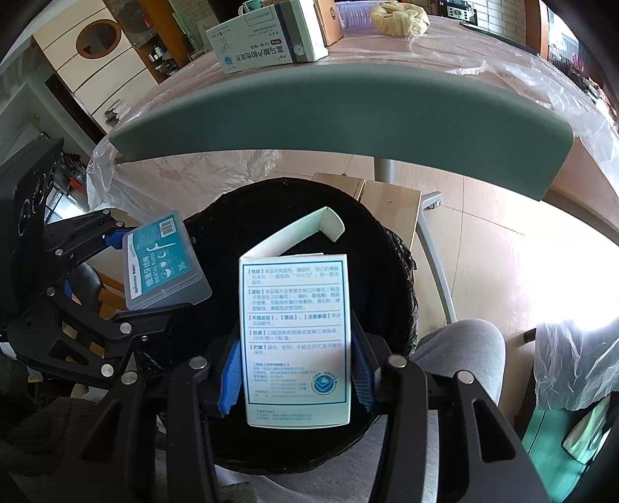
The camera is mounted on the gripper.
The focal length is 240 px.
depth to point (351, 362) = 9.2 cm
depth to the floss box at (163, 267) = 12.8 cm
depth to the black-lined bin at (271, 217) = 22.9 cm
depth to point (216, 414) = 6.2 cm
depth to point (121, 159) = 17.4 cm
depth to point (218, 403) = 6.2 cm
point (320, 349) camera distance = 9.0 cm
